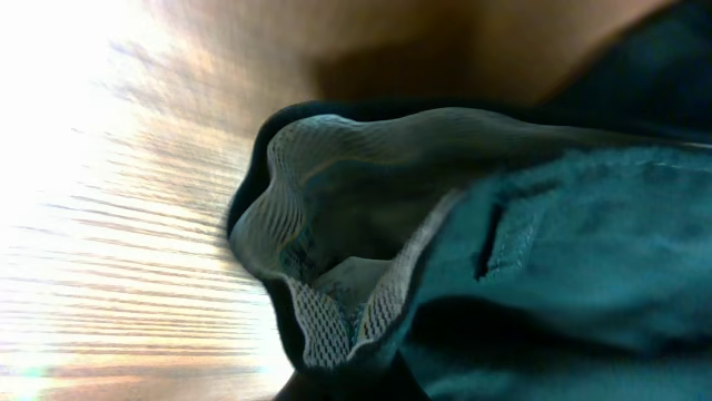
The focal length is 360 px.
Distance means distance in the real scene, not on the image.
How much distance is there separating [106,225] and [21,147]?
0.032 m

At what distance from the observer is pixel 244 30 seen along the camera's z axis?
0.251 feet

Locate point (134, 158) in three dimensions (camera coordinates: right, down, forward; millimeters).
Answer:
(-57, -11, 92)

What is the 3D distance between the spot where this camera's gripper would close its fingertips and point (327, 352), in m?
0.026

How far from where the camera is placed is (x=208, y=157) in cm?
9.9

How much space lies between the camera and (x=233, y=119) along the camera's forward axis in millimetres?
92

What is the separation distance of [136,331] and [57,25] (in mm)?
137

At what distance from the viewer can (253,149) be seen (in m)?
0.101

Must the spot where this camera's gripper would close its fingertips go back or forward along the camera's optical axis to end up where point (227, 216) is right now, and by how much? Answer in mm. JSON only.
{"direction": "forward", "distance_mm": 24}

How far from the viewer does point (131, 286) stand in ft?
0.439

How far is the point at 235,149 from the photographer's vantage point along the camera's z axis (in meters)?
0.099

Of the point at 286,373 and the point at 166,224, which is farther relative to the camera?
the point at 286,373

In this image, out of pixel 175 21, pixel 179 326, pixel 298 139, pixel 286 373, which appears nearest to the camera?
pixel 175 21

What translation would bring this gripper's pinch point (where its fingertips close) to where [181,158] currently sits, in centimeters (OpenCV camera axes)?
(-4.6, -4.5, 0.1)

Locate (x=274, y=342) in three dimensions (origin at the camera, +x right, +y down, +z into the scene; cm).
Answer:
(-4.9, 8.4, 21.4)

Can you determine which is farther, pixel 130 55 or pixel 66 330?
pixel 66 330

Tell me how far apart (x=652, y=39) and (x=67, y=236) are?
0.610 ft

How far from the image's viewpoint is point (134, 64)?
0.246 feet

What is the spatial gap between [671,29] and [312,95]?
0.110 m

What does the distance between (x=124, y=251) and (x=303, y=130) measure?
0.076 metres

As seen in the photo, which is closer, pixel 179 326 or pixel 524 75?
pixel 524 75

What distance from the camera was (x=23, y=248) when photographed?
10.5cm

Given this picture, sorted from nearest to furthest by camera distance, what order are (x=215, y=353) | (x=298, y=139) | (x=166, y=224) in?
(x=298, y=139)
(x=166, y=224)
(x=215, y=353)

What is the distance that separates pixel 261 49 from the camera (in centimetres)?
8.1

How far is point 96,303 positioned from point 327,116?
119mm

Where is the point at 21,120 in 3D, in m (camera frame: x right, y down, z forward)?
(-0.073, -0.017, 0.077)

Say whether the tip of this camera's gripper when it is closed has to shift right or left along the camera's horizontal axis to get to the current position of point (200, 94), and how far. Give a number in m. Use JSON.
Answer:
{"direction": "left", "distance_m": 0.036}
